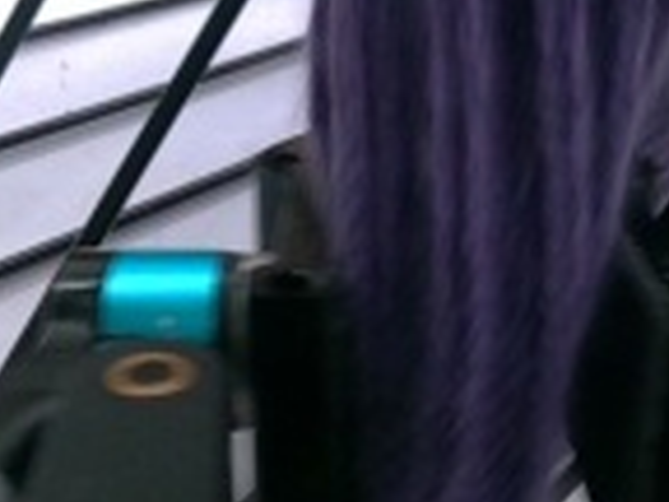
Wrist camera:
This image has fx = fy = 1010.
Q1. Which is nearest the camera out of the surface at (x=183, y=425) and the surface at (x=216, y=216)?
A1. surface at (x=183, y=425)

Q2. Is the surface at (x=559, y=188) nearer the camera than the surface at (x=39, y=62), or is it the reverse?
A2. surface at (x=559, y=188)

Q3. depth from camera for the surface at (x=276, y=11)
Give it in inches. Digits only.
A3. 11.1

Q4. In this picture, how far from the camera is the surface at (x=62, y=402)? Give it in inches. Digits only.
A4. 2.8

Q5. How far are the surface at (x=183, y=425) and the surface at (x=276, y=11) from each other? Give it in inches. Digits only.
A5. 9.0

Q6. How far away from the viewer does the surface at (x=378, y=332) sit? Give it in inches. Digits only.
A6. 3.5

